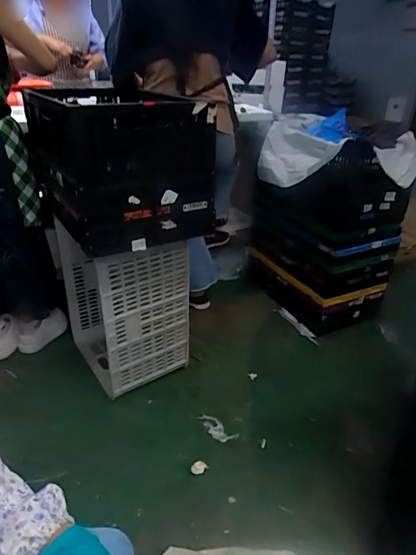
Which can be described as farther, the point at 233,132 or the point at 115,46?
the point at 233,132

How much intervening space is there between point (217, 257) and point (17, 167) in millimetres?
1436

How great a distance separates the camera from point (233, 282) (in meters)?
2.521

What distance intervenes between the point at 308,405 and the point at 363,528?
0.478m

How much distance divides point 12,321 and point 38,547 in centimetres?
171.1

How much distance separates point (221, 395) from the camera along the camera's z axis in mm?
1613

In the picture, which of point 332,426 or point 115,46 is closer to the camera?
point 332,426

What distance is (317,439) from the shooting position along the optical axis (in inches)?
53.78

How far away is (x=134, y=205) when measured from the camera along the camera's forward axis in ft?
3.771

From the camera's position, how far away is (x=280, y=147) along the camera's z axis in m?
2.436

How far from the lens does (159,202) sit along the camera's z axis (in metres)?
1.205

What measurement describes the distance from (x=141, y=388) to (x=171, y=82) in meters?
1.276

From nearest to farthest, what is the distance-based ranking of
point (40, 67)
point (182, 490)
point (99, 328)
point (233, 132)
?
point (182, 490) < point (40, 67) < point (99, 328) < point (233, 132)

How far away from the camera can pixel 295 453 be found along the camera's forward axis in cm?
133.3

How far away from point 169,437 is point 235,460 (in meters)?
0.248

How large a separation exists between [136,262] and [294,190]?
1140mm

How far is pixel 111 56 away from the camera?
5.950ft

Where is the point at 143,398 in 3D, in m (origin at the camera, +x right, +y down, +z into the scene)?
(-0.257, 0.480, 1.577)

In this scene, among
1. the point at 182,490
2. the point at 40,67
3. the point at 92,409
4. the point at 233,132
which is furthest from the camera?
the point at 233,132

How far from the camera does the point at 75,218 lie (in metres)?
1.136

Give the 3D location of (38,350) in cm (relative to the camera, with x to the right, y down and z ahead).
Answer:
(-79.1, 34.0, 185.7)

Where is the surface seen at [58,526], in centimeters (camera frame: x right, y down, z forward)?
(-11.7, 19.6, 31.3)

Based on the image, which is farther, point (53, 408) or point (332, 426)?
point (53, 408)
